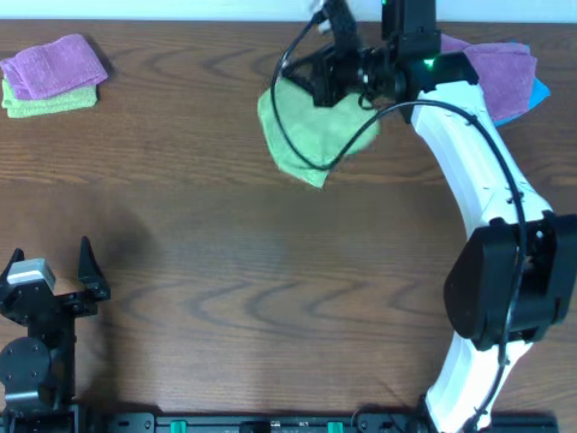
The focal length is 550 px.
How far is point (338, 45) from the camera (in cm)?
72.2
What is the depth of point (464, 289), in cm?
50.7
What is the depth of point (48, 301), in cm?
68.1
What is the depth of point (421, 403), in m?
0.709
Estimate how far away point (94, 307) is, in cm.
72.2
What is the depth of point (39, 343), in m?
0.593
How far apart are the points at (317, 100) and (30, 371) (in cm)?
47.1
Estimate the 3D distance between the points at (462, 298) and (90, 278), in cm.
43.5
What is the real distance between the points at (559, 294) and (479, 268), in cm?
8.4
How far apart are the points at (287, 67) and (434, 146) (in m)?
0.271
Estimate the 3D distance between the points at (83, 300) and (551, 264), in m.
0.517
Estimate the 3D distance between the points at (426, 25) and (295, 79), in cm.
20.0
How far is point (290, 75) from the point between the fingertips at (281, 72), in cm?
1.6
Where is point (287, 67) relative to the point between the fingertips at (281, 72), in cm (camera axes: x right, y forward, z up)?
0.7, -1.6, 0.3
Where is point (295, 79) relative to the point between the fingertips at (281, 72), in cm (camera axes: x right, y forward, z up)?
1.7, -1.5, -1.4
